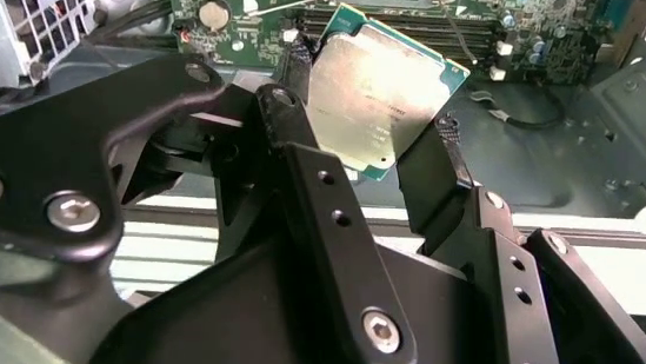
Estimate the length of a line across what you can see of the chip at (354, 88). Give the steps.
Physical span ≈ 4.2 cm
Edges: (312, 65), (425, 128)
Span in pixels = √((425 − 312)² + (128 − 65)²) = 129 px
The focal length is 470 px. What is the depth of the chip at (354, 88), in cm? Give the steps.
Depth = focal length × physical span ÷ span in pixels = 470 × 4.2 ÷ 129 = 15.3 cm
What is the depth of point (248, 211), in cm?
9.9
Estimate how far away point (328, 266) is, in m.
0.069
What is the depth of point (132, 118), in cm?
8.4
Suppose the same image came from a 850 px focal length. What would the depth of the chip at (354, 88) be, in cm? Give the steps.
Depth = focal length × physical span ÷ span in pixels = 850 × 4.2 ÷ 129 = 27.7 cm
